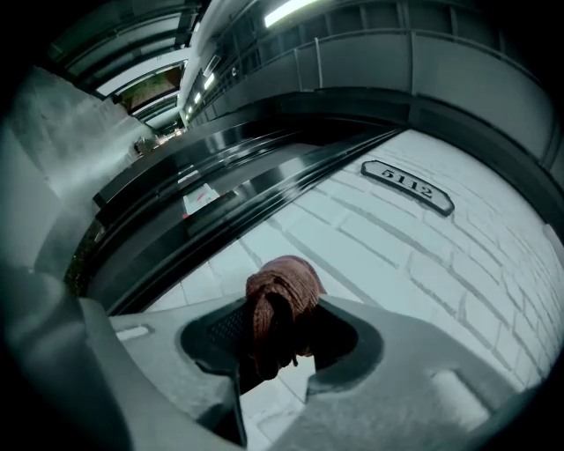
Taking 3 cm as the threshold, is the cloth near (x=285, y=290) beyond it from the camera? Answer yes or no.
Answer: yes
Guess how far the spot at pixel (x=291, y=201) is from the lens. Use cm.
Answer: about 27.3 cm
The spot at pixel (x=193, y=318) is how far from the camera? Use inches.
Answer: about 1.9 in
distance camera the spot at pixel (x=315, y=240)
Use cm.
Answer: about 20.6 cm
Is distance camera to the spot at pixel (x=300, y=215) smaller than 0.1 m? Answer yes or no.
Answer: no
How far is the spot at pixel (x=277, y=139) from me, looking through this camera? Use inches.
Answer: about 43.2 in
